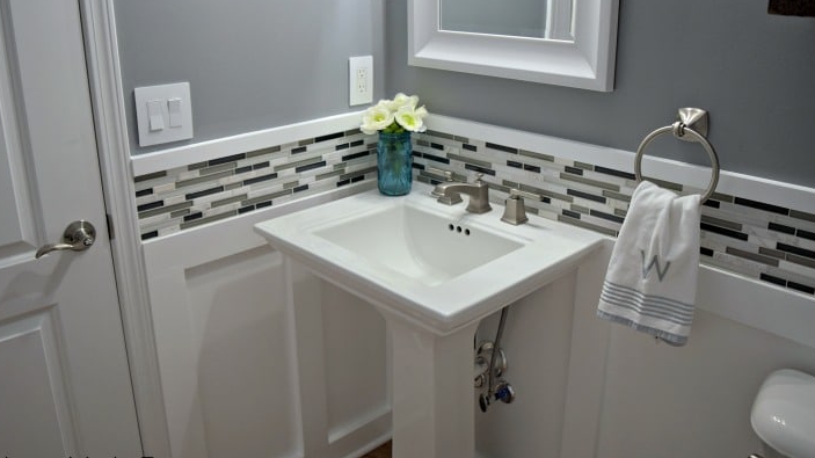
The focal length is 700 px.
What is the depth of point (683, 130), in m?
1.310
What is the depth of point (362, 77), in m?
1.861
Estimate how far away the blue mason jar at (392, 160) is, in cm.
182.0
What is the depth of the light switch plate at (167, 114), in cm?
149.7
